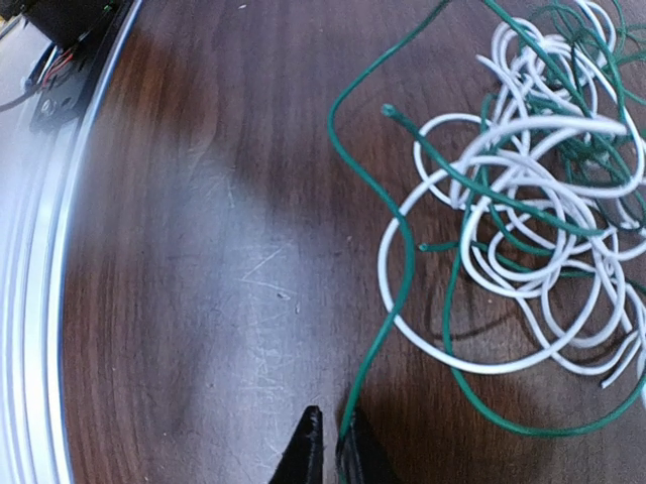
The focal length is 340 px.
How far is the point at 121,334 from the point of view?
12.9 centimetres

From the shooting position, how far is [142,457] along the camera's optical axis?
0.113 metres

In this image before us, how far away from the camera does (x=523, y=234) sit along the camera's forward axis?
0.103 meters

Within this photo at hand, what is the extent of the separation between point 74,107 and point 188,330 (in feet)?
0.572

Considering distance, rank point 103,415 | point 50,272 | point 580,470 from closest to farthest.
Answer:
point 580,470
point 103,415
point 50,272

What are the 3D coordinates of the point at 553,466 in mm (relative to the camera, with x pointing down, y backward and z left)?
(78, -82, -78)

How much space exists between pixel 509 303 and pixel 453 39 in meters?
0.116

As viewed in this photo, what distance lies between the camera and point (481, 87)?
12.2cm

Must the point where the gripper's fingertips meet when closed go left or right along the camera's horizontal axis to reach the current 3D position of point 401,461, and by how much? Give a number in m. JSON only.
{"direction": "right", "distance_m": 0.023}

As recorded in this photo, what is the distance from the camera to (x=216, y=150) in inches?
5.55

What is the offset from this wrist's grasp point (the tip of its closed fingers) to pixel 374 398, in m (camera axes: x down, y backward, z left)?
(-0.003, -0.010, -0.014)

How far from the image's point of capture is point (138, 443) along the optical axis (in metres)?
0.115

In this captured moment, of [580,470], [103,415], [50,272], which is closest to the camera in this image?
[580,470]

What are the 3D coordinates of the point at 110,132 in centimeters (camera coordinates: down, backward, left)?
(-6.2, -16.4, 12.6)

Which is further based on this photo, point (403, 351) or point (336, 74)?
point (336, 74)

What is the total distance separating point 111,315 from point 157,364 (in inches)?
1.40

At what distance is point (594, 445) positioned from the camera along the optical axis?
80 mm

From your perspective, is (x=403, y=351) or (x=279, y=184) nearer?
(x=403, y=351)

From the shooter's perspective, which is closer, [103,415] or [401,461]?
[401,461]

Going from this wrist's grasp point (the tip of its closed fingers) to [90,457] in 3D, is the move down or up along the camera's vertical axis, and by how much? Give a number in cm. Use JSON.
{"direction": "down", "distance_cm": 5.4}

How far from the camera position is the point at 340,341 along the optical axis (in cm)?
11.0

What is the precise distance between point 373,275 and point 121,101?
0.587ft

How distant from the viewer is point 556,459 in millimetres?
82

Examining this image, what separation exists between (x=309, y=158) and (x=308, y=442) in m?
0.098

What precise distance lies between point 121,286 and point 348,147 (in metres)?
0.116

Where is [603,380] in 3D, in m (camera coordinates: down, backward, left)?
(0.049, -0.085, -0.096)

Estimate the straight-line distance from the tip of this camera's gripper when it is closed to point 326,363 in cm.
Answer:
2.2
